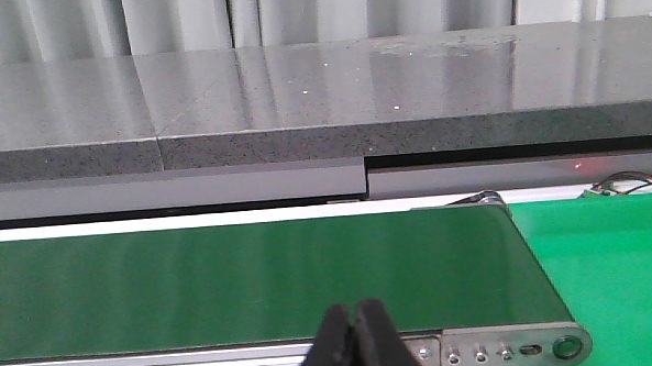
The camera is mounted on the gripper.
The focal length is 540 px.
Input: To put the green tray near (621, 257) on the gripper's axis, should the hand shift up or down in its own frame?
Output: down
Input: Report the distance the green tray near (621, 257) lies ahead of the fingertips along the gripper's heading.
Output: 32.4 centimetres
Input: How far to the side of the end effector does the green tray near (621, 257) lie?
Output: right by 22.9 centimetres
